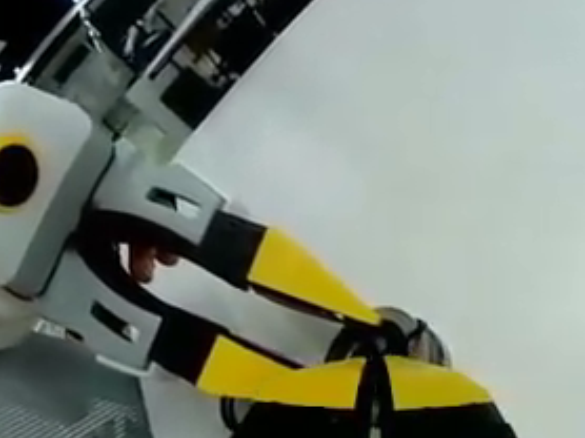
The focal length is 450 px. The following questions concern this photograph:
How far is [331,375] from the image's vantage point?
0.318 feet

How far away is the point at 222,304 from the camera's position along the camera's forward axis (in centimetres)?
26.7

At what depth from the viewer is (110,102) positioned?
463.8 centimetres

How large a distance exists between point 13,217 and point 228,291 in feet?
0.50

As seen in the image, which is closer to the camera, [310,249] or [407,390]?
[407,390]

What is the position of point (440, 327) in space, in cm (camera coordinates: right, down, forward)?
(5.1, 3.9, 14.8)

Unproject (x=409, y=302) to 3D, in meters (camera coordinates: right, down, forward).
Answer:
(0.044, 0.033, 0.165)

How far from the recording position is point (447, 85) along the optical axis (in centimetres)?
22.9

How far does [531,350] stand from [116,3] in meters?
3.96

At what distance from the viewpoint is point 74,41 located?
454.8cm

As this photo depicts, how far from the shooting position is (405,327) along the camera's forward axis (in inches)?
5.31

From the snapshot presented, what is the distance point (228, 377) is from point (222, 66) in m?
3.88

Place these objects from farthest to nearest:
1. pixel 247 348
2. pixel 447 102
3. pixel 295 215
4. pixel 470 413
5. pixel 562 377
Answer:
pixel 295 215
pixel 447 102
pixel 247 348
pixel 562 377
pixel 470 413

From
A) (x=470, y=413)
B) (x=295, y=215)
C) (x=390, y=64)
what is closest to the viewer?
(x=470, y=413)

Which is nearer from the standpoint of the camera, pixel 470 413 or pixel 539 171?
pixel 470 413

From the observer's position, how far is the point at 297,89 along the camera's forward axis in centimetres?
39.9

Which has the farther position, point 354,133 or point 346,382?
point 354,133

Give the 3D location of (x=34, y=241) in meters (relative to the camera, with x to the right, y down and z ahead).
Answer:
(-0.095, 0.011, 0.146)

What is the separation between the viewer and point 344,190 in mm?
243

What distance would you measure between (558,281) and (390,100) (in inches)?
6.86

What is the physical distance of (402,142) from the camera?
0.23m

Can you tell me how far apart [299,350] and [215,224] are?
0.07 metres

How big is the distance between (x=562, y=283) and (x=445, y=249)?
0.05m
